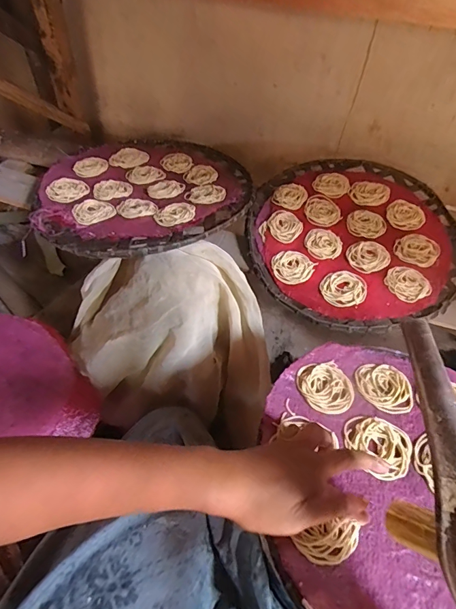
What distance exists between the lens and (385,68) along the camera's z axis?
2.705 ft

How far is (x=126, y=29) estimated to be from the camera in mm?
980

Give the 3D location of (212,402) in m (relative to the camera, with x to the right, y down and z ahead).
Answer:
(-0.028, 0.174, 0.676)

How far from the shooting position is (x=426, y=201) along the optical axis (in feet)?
2.52

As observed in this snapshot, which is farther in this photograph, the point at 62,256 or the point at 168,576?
the point at 62,256

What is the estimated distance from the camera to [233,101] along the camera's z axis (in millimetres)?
1003

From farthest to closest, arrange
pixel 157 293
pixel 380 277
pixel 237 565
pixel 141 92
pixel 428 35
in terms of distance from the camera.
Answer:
1. pixel 141 92
2. pixel 428 35
3. pixel 380 277
4. pixel 157 293
5. pixel 237 565

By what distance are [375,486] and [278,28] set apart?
903 mm

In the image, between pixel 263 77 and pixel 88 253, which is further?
pixel 263 77

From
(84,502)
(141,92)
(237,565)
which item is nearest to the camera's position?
(84,502)

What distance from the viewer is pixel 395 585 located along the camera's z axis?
0.35 meters

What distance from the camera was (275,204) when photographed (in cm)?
76.1

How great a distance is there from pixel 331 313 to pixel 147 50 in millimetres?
870

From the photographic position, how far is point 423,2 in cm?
66.1

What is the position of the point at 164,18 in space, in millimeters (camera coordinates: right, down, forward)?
(-154, -690, 924)

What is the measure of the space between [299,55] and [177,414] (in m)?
0.82

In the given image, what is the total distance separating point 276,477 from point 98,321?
18.57 inches

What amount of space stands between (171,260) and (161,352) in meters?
0.15

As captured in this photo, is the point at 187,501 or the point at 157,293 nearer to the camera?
the point at 187,501

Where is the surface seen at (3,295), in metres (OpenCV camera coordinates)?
(-0.654, -0.025, 1.114)

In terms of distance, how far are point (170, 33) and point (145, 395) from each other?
2.870 ft

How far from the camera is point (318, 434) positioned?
0.38m

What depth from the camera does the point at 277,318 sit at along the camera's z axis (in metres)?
1.08
